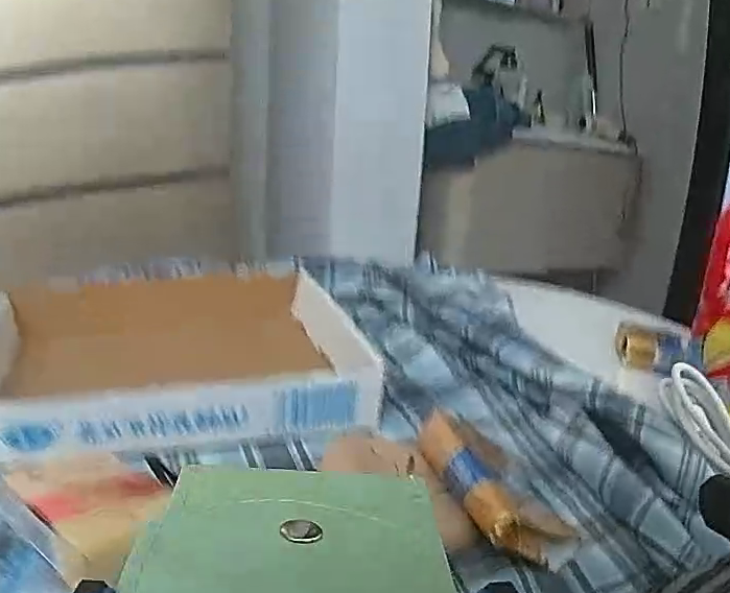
Question: Quick one: depth of the surface at (384, 103)? Roughly is fine.
Answer: 1.5 m

Question: From where the camera sits, does the surface at (277, 44) lie nearer than the surface at (595, 512)?
Answer: Nope

Question: For the log: distance between the surface at (277, 44) and the surface at (505, 125)? Roughly is fine.
Answer: 0.7 m

